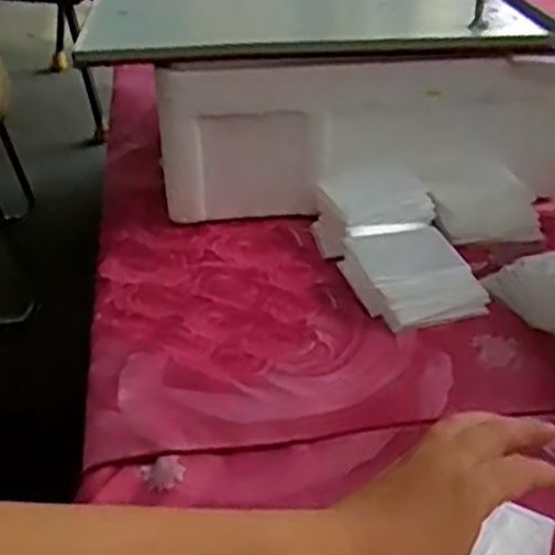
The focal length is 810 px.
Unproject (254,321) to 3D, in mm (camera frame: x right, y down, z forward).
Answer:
(-18, 34, 630)

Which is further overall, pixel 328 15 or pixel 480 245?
pixel 328 15

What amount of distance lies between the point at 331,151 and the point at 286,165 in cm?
4.3

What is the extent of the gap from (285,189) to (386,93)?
12.5cm

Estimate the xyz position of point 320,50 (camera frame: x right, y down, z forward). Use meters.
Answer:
(0.035, -0.187, 0.672)

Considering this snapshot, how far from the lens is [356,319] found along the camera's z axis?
634 mm

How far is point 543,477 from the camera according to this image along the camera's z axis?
1.266ft

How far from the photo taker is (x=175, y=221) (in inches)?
29.56

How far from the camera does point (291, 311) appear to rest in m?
0.644

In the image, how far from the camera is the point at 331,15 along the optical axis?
2.930 feet

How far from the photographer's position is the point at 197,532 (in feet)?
1.047

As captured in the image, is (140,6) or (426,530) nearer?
(426,530)

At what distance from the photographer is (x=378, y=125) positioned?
2.448 feet

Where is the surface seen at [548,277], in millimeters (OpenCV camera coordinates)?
(208, 0, 615)

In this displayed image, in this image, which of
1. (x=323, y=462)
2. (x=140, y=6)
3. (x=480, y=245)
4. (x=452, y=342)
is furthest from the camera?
(x=140, y=6)

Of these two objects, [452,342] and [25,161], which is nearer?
[452,342]

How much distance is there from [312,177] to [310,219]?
0.132 ft

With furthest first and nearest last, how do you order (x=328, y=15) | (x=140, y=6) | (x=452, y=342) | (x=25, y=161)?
(x=25, y=161)
(x=328, y=15)
(x=140, y=6)
(x=452, y=342)

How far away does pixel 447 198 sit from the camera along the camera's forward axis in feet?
2.374

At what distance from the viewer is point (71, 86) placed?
210.5 centimetres

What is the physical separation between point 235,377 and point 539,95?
381 millimetres

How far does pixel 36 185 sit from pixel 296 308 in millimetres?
1535

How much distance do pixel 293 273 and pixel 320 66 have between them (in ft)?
0.566
